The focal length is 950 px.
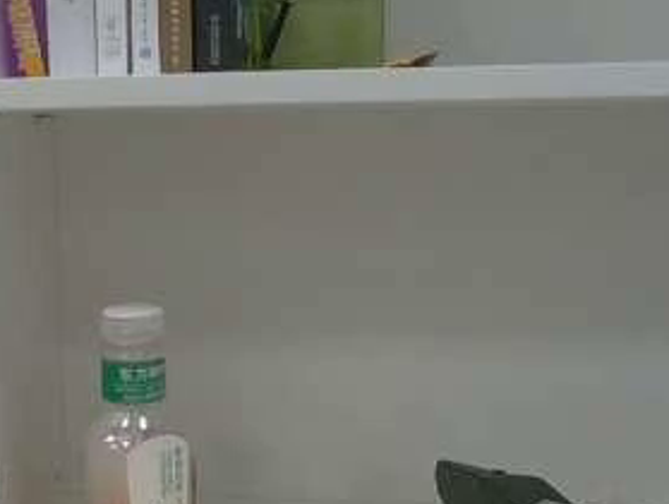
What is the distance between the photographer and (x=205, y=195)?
77.2 cm

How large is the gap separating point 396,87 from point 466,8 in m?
0.262

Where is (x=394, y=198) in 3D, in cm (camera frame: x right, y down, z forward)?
(4.5, -4.3, 77.9)

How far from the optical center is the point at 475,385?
801 millimetres

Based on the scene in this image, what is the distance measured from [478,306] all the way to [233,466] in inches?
9.61

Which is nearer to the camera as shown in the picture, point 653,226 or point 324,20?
point 324,20

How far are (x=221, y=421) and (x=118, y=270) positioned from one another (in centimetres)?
15.6

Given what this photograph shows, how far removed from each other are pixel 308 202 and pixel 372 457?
0.724ft

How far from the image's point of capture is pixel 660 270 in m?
0.795

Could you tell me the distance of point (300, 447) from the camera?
803 millimetres

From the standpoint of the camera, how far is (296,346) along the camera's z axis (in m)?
0.792

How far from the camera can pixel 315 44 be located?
2.105ft

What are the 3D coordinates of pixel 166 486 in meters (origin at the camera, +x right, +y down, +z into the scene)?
(-0.104, 0.146, 0.576)

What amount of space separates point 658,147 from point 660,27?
91 mm

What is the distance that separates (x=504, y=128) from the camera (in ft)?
2.543

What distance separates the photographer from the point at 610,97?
0.548 metres

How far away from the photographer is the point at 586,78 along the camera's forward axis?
21.06 inches

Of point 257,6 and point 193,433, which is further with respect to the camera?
point 193,433

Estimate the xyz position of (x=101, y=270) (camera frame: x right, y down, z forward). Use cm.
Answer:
(-19.6, 1.6, 77.7)

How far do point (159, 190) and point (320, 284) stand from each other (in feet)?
0.503
